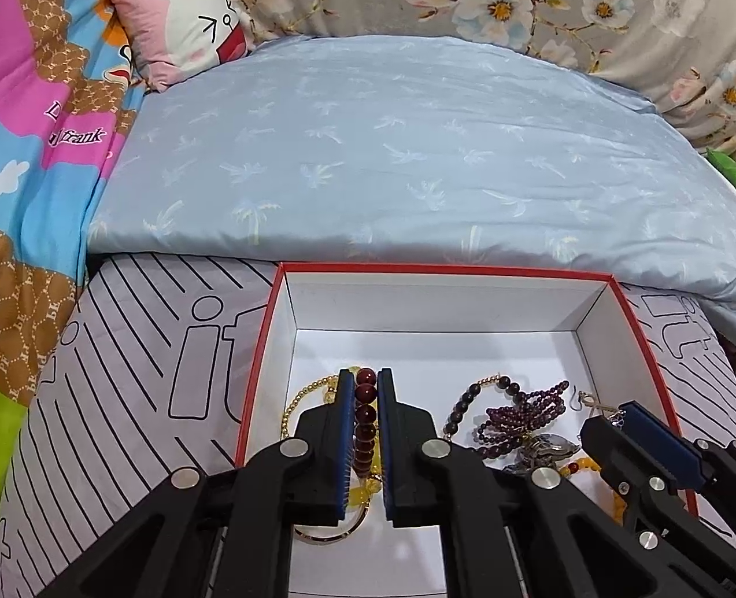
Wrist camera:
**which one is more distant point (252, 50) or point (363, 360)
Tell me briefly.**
Probably point (252, 50).

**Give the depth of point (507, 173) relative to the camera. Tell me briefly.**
Roughly 34 centimeters from the viewpoint.

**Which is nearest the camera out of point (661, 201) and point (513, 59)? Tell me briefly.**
Point (661, 201) is closer to the camera.

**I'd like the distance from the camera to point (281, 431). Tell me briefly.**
Somewhere near 20 centimeters.

